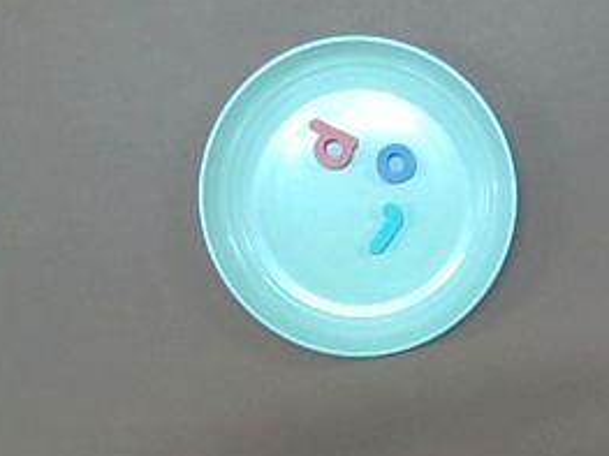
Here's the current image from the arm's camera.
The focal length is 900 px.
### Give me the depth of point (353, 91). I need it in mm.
578

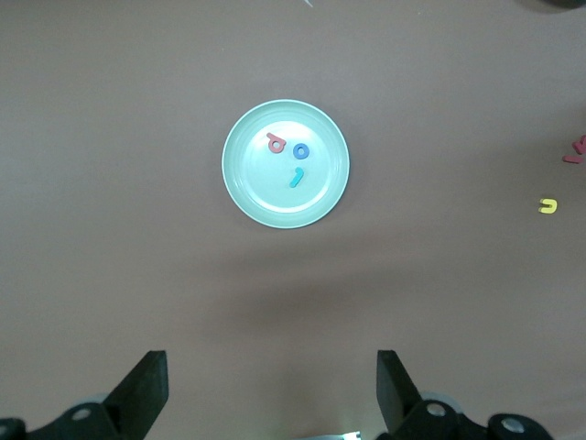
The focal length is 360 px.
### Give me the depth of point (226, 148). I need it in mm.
547

